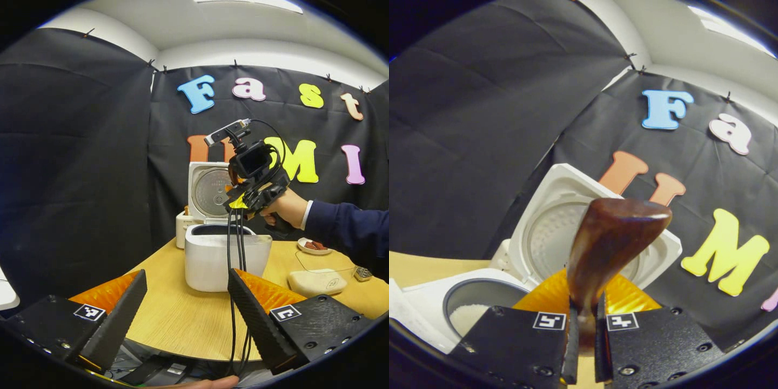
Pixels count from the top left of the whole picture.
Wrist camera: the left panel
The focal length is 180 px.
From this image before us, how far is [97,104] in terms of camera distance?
0.650 meters

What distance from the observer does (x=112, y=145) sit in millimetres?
780

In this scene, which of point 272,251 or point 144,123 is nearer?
point 272,251

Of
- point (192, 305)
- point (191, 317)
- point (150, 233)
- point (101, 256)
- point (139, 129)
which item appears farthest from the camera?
point (150, 233)

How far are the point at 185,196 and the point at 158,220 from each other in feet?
0.812

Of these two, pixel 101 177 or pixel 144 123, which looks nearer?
pixel 101 177

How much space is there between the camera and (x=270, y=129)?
910mm

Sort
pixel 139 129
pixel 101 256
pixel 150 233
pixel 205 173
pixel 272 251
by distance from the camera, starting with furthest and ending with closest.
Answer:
pixel 150 233 > pixel 139 129 > pixel 101 256 > pixel 272 251 > pixel 205 173

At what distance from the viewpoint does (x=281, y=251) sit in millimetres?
656

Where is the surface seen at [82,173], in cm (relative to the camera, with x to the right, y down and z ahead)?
(-50.3, -11.1, 65.1)

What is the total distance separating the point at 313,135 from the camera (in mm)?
833

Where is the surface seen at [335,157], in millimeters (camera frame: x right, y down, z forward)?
(883, -268, 783)

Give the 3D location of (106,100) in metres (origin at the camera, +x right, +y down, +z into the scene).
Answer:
(-0.459, -0.563, 0.687)

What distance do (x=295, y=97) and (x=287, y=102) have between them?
0.310ft

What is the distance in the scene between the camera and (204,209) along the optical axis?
2.018 ft

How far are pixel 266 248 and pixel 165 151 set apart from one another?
85.3 cm

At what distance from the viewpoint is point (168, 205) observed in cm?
103.0

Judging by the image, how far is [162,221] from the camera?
1046 mm

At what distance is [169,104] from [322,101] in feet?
3.536

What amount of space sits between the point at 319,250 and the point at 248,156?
630 millimetres

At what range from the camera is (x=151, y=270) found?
0.509 m

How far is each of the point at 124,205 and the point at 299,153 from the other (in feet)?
3.498
